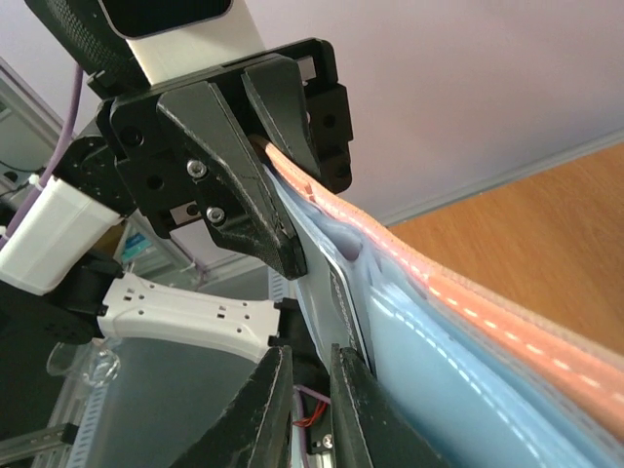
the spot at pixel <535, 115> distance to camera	638 mm.
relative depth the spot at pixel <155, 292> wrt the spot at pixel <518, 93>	-178 mm.
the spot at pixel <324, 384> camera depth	477 mm.
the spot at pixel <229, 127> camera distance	121 mm.
